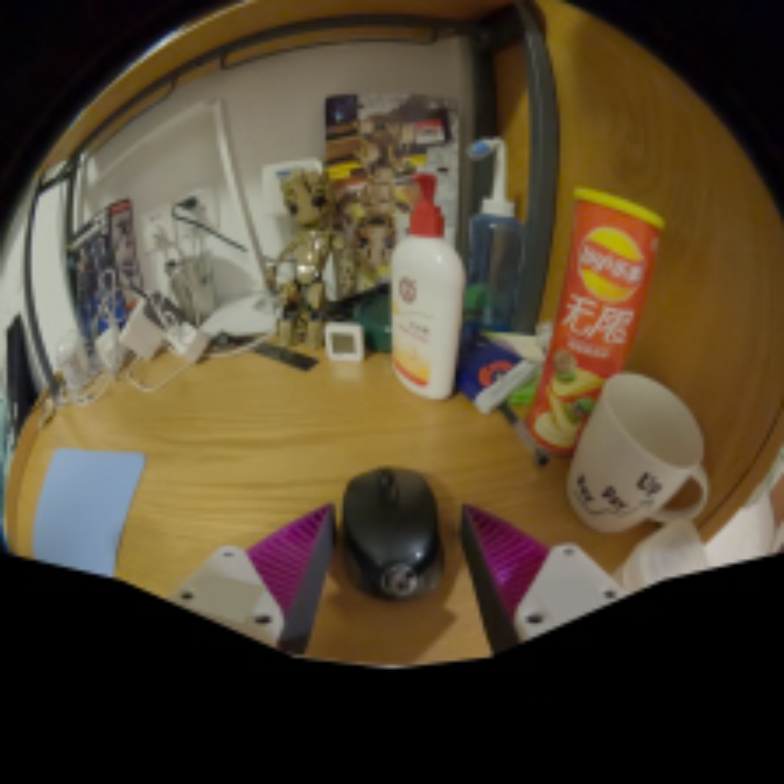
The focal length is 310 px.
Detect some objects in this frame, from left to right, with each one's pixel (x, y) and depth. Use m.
1. white power adapter: [138, 334]; 0.350 m
2. white cable: [162, 313]; 0.330 m
3. white power adapter: [187, 341]; 0.345 m
4. gold robot figurine: [295, 271]; 0.386 m
5. black computer mouse: [390, 516]; 0.161 m
6. white pump bottle: [428, 278]; 0.224 m
7. red chip canister: [614, 243]; 0.129 m

